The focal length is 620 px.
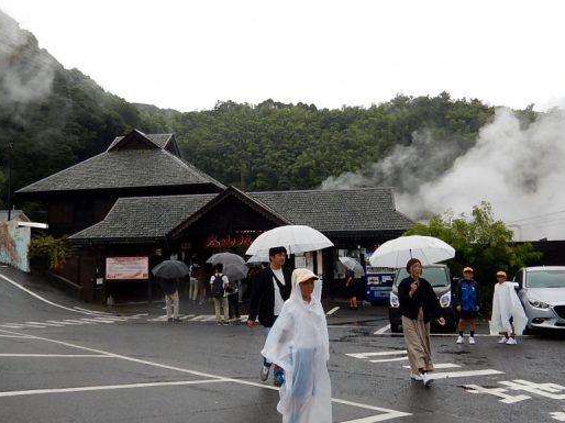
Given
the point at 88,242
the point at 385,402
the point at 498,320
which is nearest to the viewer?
the point at 385,402

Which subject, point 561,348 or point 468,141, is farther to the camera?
point 468,141

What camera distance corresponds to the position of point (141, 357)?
10.9 metres

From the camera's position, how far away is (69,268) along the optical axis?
29452 mm

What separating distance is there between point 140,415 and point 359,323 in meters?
12.8

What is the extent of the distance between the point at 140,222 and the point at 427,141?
40846 millimetres

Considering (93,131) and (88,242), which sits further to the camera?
(93,131)

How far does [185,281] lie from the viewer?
28.9 metres

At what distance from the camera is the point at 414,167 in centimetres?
6158

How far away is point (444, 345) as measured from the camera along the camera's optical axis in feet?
42.3

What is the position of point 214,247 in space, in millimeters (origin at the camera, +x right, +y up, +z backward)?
(-3098, -1648, -28181)

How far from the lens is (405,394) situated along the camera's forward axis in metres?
7.86

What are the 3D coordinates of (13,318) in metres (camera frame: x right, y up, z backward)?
(-8.84, -3.50, -20.11)

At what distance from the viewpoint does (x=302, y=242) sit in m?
9.55

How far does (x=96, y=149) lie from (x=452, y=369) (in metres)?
69.5

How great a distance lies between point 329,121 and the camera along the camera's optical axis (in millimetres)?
74304

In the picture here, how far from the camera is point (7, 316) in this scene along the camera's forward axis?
799 inches

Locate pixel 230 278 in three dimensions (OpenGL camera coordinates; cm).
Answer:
(-151, -193, -1785)

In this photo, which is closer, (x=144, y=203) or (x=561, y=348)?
(x=561, y=348)

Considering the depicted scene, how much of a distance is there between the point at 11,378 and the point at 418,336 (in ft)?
17.9

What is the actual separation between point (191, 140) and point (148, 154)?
108 ft

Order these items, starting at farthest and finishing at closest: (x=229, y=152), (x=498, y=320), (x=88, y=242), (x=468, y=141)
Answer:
(x=229, y=152) → (x=468, y=141) → (x=88, y=242) → (x=498, y=320)

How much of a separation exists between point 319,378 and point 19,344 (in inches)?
328
